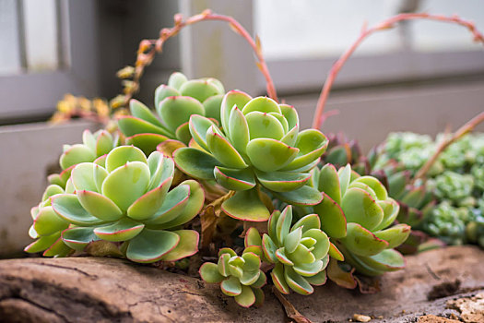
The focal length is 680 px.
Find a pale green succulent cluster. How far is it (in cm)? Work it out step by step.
Position in the image: (228, 186)
Edge pixels: (53, 175), (407, 228)
Apparent size = √((407 - 53)² + (228 - 175)²) = 358 px
Real size ≈ 20.1 cm
Distance = focal length × real size / apparent size = 680 × 20.1 / 358 = 38.2 cm
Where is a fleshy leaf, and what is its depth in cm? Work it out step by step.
Position in the image: (282, 180)
Edge pixels: (257, 178), (307, 180)
Apparent size = √((307 - 257)² + (180 - 178)²) = 50 px
Real size ≈ 2.8 cm
Distance = focal length × real size / apparent size = 680 × 2.8 / 50 = 38.1 cm
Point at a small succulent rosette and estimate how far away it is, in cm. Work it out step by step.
Position in the image: (128, 207)
Edge pixels: (51, 199), (196, 212)
Apparent size = √((196 - 51)² + (212 - 199)²) = 146 px
Real size ≈ 7.9 cm
Distance = focal length × real size / apparent size = 680 × 7.9 / 146 = 36.8 cm
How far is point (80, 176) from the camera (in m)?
0.369
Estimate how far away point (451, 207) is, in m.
0.563
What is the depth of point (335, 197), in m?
0.413
